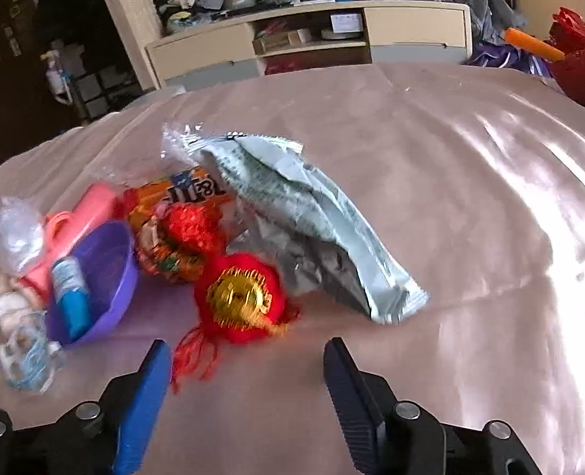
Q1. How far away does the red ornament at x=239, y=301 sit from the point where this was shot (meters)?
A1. Looks like 0.120 meters.

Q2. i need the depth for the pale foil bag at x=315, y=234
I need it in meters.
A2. It's roughly 0.126 meters from the lens.

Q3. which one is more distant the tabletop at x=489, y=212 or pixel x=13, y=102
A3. Pixel x=13, y=102, I'd say.

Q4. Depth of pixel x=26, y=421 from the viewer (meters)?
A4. Pixel x=26, y=421 sits about 0.107 meters away.

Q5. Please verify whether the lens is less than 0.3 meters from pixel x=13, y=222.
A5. yes

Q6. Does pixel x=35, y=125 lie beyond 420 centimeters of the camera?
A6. no

